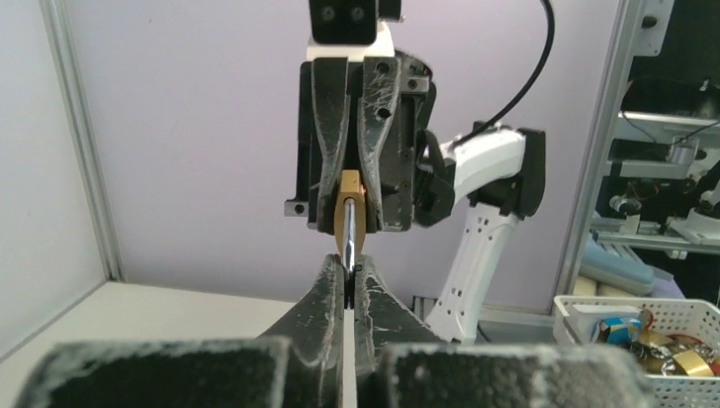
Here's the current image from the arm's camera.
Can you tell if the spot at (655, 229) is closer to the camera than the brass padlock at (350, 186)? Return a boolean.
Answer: False
